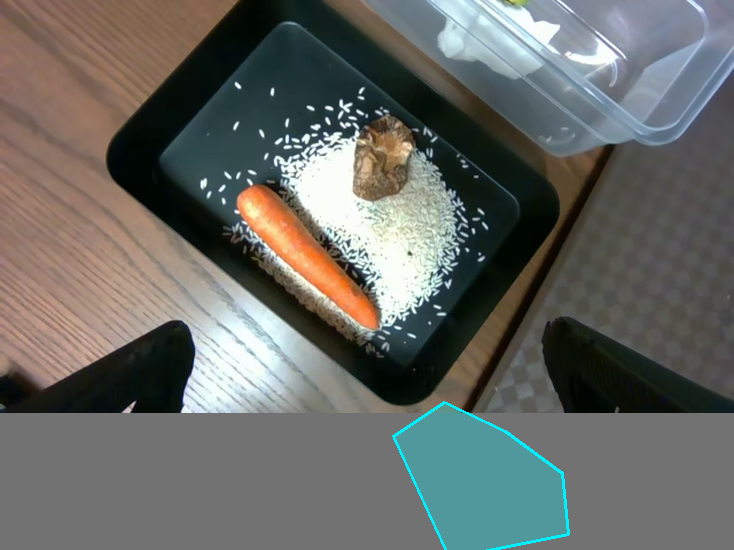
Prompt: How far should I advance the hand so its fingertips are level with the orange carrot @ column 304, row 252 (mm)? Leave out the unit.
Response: 148

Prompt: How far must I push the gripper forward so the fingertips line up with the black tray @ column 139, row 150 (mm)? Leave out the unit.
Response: 185

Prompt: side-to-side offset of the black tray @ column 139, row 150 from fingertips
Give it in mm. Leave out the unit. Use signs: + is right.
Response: -166

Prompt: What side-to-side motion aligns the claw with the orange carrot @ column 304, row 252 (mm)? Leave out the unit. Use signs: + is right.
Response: -45

